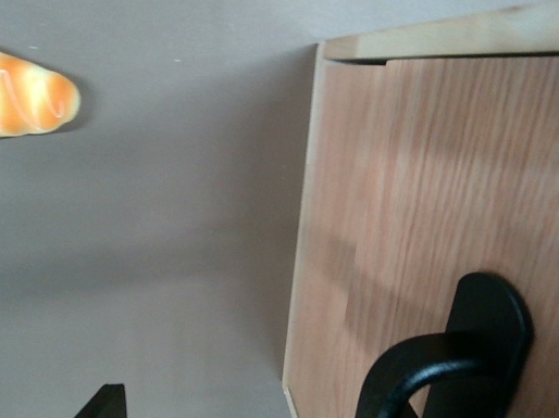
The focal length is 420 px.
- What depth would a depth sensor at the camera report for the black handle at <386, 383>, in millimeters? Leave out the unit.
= 125
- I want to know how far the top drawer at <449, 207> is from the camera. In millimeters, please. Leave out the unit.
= 164
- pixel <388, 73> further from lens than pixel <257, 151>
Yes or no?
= No.
